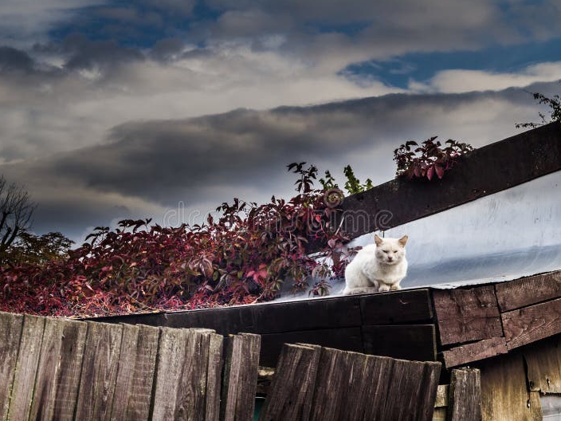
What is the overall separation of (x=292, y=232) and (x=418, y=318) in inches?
157

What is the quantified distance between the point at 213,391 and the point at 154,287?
5.65 metres

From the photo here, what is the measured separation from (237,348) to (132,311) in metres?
5.12

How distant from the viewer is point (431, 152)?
6.86 m

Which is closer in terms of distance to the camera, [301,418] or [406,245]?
[301,418]

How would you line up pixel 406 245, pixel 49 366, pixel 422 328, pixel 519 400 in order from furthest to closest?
pixel 406 245 → pixel 519 400 → pixel 422 328 → pixel 49 366

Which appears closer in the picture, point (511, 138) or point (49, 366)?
point (49, 366)

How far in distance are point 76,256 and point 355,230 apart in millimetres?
3756

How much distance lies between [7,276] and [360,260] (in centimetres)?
495

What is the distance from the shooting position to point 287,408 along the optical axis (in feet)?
9.42

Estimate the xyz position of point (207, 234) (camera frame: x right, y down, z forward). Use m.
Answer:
(-0.95, 0.31, 8.35)

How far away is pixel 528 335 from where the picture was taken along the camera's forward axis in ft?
15.7

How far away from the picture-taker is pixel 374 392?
3239 millimetres

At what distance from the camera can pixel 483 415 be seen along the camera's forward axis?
4.56m

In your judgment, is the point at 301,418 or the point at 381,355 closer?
the point at 301,418

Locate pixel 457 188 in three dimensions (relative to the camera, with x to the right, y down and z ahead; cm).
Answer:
(188, -23, 676)

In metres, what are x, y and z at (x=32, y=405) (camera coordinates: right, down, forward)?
(-0.83, 0.65, 2.14)

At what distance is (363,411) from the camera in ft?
10.5

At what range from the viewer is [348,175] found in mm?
10486

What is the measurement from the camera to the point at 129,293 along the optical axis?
8300mm

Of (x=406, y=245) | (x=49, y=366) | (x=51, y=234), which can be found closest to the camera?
(x=49, y=366)

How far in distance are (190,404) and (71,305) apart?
19.2ft

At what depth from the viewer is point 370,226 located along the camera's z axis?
24.4 ft
